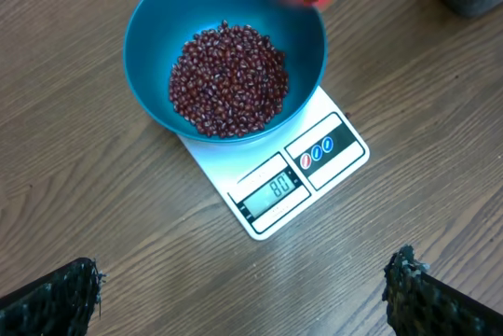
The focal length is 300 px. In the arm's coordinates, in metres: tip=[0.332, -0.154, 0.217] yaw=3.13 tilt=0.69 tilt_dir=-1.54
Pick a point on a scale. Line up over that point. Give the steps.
Scale: pixel (216, 177)
Going straight down, the gripper lands at: (250, 251)
Error right in the image ~ -0.035 m
Error up in the image ~ 0.073 m
Image right, in the arm's axes = (cos(yaw), sin(yaw)) = (cos(3.13), sin(3.13)) = (-1.000, 0.012)
Image up, in the arm's axes = (-sin(yaw), cos(yaw)) = (-0.012, -1.000)
Move = error right * image right + error up * image up = -0.035 * (-1.000, 0.012) + 0.073 * (-0.012, -1.000) = (0.034, -0.073) m
New position = tip + move = (0.332, -0.154) + (0.034, -0.073) = (0.366, -0.227) m
Length of the move = sqrt(0.034**2 + (-0.073)**2) = 0.081 m
Lined up before moving (within 0.02 m)? 0.081 >= 0.02, so no
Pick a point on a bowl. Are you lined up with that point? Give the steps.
Bowl: pixel (147, 56)
Going straight down, the gripper lands at: (250, 251)
Error right in the image ~ -0.095 m
Error up in the image ~ 0.174 m
Image right, in the arm's axes = (cos(yaw), sin(yaw)) = (cos(3.13), sin(3.13)) = (-1.000, 0.012)
Image up, in the arm's axes = (-sin(yaw), cos(yaw)) = (-0.012, -1.000)
Move = error right * image right + error up * image up = -0.095 * (-1.000, 0.012) + 0.174 * (-0.012, -1.000) = (0.093, -0.175) m
New position = tip + move = (0.332, -0.154) + (0.093, -0.175) = (0.425, -0.329) m
Length of the move = sqrt(0.093**2 + (-0.175)**2) = 0.198 m
Lined up (within 0.02 m)? 0.198 >= 0.02, so no
